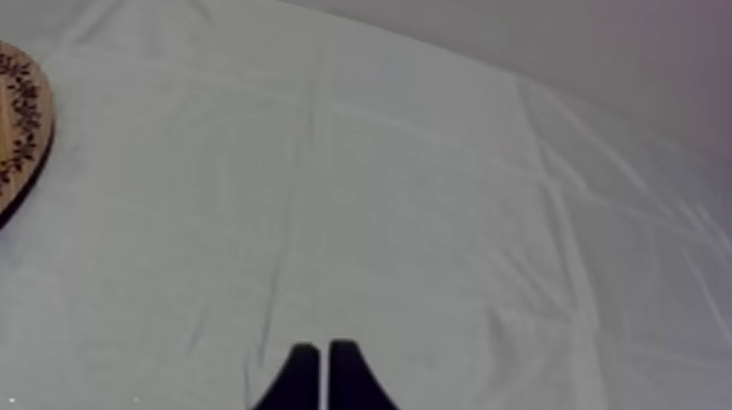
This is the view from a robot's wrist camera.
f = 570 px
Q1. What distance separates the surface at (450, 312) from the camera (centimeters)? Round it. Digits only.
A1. 35

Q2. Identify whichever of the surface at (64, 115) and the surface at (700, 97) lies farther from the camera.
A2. surface at (700, 97)

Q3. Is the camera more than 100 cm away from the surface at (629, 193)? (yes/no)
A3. no

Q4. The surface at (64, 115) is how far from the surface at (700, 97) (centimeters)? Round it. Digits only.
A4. 71

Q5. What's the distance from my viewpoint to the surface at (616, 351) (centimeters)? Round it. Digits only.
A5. 36

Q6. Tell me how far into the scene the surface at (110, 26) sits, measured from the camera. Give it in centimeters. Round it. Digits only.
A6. 49

